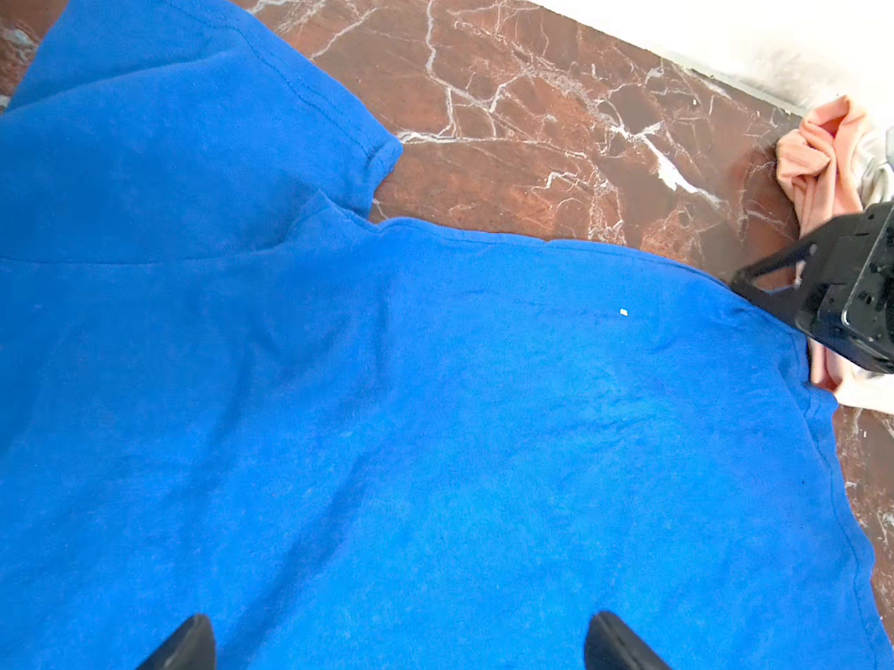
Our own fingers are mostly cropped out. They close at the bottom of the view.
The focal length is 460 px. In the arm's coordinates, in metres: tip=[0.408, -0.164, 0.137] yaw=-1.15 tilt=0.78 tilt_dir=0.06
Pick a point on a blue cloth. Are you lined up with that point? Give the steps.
Blue cloth: pixel (130, 394)
Spot straight below the gripper: (306, 570)
Gap right in the image ≈ -0.078 m
Gap up in the image ≈ 0.069 m
Image right, in the arm's axes = (cos(yaw), sin(yaw)) = (cos(-1.15), sin(-1.15)) = (0.408, -0.913)
Image up, in the arm's axes = (-sin(yaw), cos(yaw)) = (0.913, 0.408)
Move = gap right × image right + gap up × image up = -0.078 × (0.408, -0.913) + 0.069 × (0.913, 0.408) = (0.031, 0.099) m
Goal = tip + move = (0.408, -0.164) + (0.031, 0.099) = (0.439, -0.065) m
Length of the move = √(0.031² + 0.099²) = 0.104 m
Lined up (within 0.02 m)? 0.104 ≥ 0.02, so no
